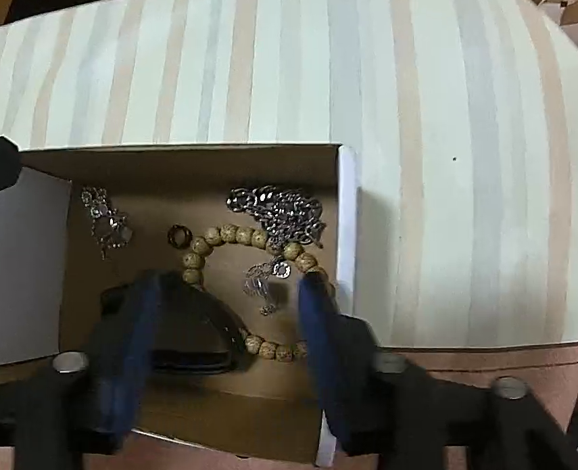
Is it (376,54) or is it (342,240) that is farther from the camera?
(376,54)

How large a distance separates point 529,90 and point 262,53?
158mm

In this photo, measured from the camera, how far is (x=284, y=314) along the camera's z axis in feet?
0.70

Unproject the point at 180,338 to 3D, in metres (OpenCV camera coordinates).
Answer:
(-0.058, 0.058, 0.219)

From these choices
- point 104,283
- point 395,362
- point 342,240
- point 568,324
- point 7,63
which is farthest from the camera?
point 7,63

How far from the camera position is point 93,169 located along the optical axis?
0.650 ft

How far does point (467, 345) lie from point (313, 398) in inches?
3.31

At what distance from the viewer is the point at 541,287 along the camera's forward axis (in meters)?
0.19

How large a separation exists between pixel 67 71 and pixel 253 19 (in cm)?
14.1

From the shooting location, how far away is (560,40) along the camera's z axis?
0.19 metres

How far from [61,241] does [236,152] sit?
0.477 ft

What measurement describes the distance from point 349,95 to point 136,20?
6.17 inches

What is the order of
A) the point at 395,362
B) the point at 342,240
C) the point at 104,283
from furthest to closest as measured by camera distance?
the point at 104,283, the point at 342,240, the point at 395,362

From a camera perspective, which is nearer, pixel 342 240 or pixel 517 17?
pixel 342 240

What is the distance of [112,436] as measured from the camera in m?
0.07

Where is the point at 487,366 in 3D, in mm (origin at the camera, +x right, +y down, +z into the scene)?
(105, 71, 195)

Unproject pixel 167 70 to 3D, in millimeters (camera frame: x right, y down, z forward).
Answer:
(-75, -102, 238)

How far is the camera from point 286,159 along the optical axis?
168mm

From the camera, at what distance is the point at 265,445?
0.15 meters

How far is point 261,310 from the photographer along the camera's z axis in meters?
0.21

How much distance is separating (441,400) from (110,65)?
270mm

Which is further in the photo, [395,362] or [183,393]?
[183,393]

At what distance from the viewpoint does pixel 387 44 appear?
21.5cm
